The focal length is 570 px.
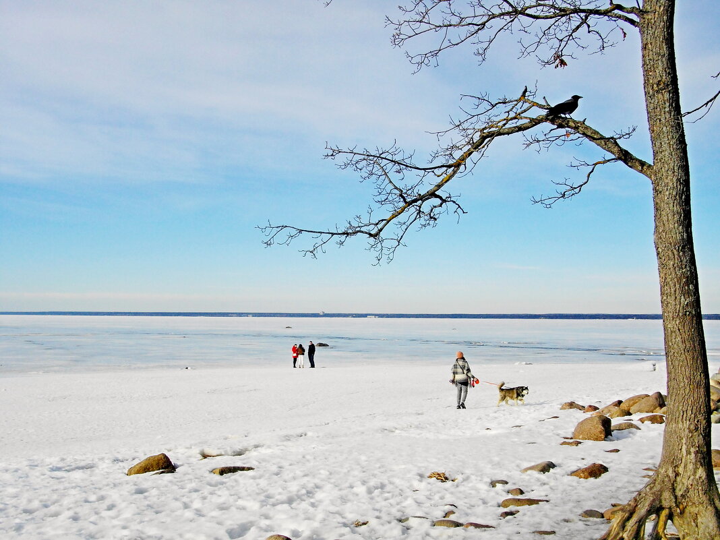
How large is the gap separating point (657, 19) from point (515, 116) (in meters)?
1.57

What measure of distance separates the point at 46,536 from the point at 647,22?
8.30m

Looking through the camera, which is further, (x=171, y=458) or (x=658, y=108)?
(x=171, y=458)

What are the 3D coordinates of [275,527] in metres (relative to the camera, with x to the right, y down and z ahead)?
(-0.98, 2.99, 6.67)

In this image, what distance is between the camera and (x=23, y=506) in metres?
7.51

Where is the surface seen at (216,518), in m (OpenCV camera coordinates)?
(-1.74, 3.01, 6.95)

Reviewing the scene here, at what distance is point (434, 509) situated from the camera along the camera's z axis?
728cm

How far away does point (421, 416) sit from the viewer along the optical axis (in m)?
15.9

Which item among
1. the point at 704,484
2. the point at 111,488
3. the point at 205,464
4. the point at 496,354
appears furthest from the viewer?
the point at 496,354

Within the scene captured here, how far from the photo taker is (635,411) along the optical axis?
44.5ft

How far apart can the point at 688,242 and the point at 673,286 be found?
44 centimetres

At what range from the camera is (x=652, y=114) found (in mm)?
5520

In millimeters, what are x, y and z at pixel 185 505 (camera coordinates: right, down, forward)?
(-2263, 3063, 7465)

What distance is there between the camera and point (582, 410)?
15.3 metres

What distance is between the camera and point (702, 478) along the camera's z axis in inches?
206

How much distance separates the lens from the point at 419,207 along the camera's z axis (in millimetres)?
7027

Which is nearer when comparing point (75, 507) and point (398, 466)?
point (75, 507)

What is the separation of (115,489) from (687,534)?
7246 mm

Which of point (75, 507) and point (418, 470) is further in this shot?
point (418, 470)

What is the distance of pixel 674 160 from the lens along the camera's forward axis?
5379mm

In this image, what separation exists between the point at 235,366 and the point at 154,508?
27.6 meters

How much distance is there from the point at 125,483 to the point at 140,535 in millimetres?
2518

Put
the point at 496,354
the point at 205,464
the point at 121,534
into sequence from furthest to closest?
1. the point at 496,354
2. the point at 205,464
3. the point at 121,534
